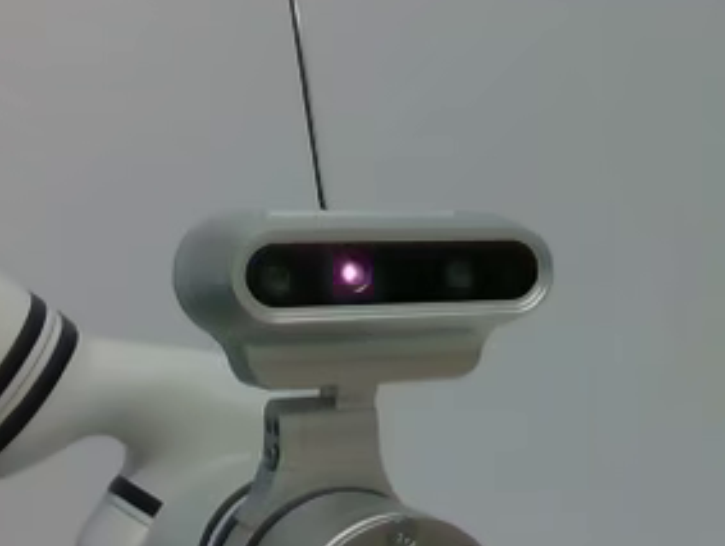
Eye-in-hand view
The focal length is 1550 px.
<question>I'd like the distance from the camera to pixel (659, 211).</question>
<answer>89.9 centimetres</answer>
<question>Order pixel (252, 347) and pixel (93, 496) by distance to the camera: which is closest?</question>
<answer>Pixel (252, 347)</answer>
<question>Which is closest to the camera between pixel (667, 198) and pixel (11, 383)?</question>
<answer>Pixel (11, 383)</answer>
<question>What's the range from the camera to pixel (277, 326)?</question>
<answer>35.6 centimetres</answer>
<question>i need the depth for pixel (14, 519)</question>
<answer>85.1 centimetres</answer>
